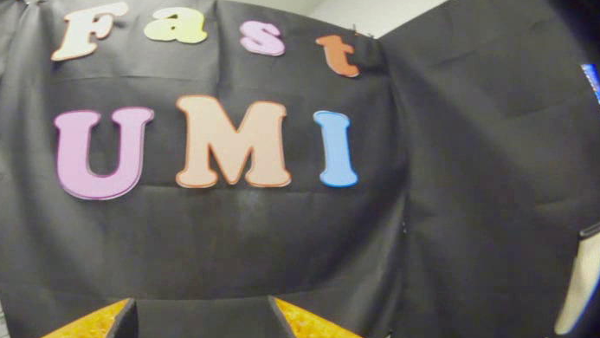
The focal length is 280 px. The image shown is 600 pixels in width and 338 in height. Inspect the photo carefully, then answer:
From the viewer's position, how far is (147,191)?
2.176 feet

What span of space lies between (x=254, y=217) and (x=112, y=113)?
0.535m

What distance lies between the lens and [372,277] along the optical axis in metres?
0.933

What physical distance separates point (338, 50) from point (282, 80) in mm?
395

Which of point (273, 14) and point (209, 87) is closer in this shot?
point (209, 87)

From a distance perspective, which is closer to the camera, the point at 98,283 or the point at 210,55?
the point at 98,283

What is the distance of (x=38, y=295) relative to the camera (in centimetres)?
43.3

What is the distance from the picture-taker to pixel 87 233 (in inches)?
22.25

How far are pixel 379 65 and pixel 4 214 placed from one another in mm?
1650

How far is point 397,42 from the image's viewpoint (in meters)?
1.290

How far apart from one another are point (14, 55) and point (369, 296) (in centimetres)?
162.3

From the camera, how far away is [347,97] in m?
1.091

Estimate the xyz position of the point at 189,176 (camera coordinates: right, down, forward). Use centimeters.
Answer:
(-29.1, 2.0, 70.8)

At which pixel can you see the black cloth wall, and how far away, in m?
(203, 243), 0.697 m

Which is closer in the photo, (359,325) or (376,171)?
(359,325)

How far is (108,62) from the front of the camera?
69.4cm

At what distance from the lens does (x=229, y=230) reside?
73.4cm

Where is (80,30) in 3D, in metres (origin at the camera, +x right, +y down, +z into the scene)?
(-0.705, -0.607, 0.666)
